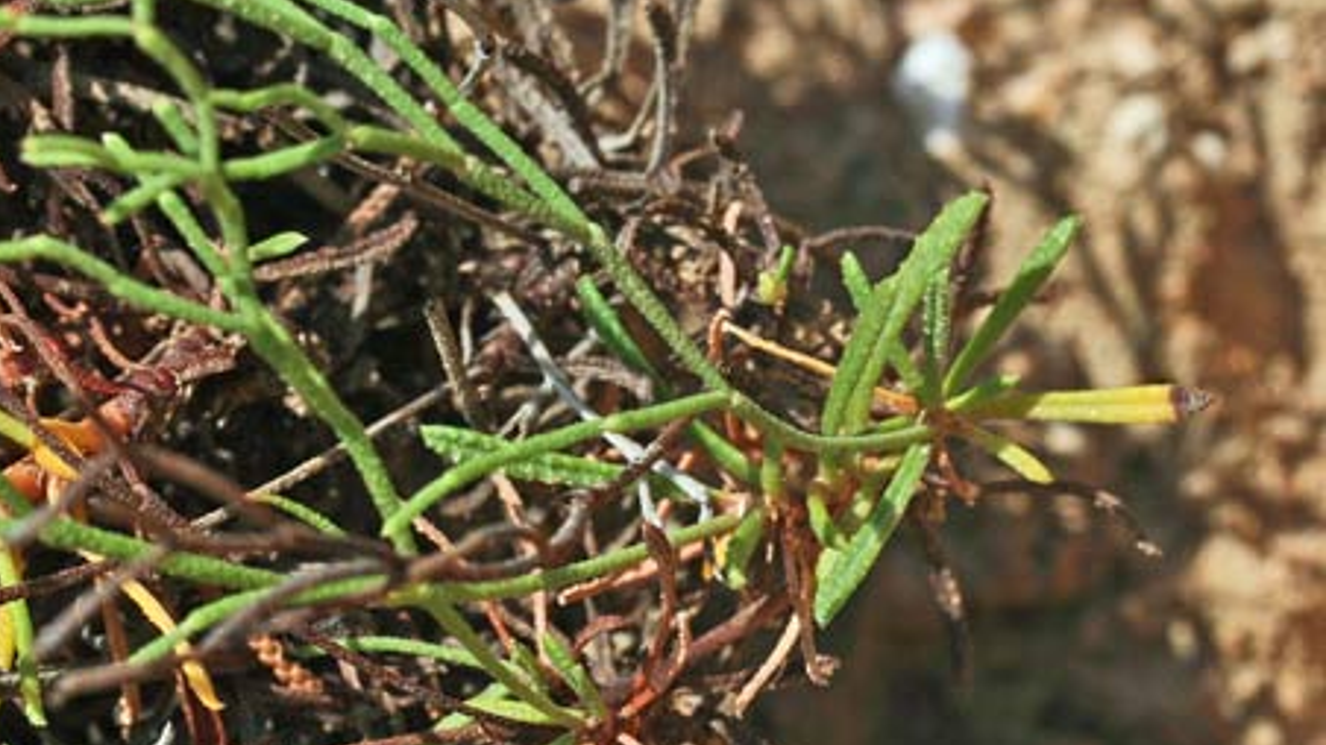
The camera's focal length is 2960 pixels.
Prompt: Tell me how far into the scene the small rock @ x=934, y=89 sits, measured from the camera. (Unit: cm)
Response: 28.7

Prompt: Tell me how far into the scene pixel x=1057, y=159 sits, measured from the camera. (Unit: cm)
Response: 28.7

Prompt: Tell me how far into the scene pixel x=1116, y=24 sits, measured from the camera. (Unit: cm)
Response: 28.7

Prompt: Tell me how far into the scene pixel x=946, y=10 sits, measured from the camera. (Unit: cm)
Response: 28.9

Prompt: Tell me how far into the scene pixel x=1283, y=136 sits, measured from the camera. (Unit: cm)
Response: 28.7

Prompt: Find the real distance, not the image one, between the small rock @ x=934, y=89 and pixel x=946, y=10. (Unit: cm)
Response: 0.8

